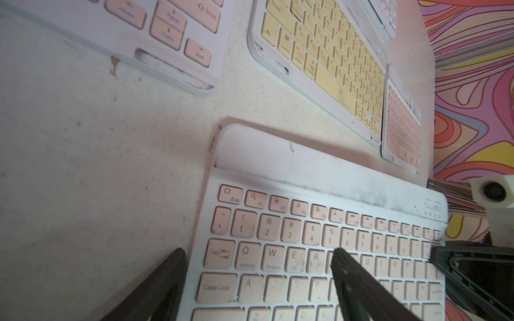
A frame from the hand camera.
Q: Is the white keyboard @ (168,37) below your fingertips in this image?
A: no
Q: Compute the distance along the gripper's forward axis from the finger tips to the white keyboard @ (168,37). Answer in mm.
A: 44 mm
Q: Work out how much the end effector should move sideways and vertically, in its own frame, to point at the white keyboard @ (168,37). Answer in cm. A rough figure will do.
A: 4 cm left, then 10 cm up
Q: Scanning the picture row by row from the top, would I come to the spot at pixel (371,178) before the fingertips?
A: yes
